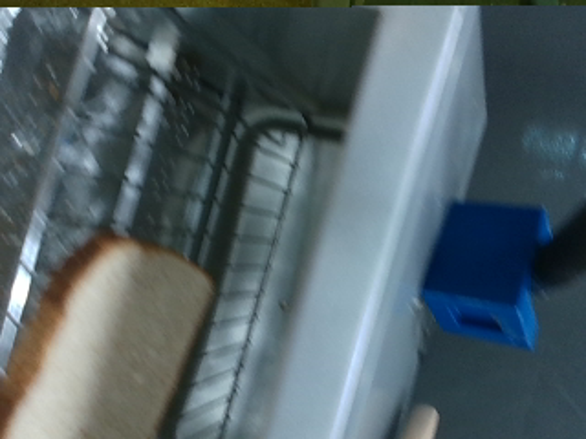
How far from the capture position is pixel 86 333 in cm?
20.3

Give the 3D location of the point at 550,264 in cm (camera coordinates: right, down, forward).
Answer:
(9.3, 1.8, 21.0)

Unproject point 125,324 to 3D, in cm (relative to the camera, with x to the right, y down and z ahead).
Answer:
(-7.0, 4.3, 22.3)

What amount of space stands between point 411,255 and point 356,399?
2.06 inches

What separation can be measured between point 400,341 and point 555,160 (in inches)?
12.41

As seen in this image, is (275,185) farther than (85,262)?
Yes

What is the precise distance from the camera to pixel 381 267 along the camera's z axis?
0.17 meters

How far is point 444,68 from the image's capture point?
0.17m

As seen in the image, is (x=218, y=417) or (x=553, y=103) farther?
(x=553, y=103)

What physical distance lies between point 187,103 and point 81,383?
192 millimetres

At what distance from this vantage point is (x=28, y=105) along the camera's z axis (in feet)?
0.81

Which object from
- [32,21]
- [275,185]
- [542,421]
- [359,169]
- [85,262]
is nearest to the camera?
[359,169]

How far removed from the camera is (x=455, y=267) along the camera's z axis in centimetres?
23.8

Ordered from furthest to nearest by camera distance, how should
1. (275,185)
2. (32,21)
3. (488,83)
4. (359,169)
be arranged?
(488,83) → (275,185) → (32,21) → (359,169)

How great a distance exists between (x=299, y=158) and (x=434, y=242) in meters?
0.18

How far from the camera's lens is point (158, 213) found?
0.35 m

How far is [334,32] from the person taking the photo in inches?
8.12

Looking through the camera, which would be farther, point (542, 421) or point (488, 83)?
point (488, 83)

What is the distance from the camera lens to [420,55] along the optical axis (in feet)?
0.56

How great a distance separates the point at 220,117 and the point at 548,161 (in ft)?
0.91

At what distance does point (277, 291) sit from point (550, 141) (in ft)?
0.86

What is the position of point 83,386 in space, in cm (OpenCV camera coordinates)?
(-8.1, 6.3, 20.9)

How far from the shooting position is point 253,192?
0.41 metres
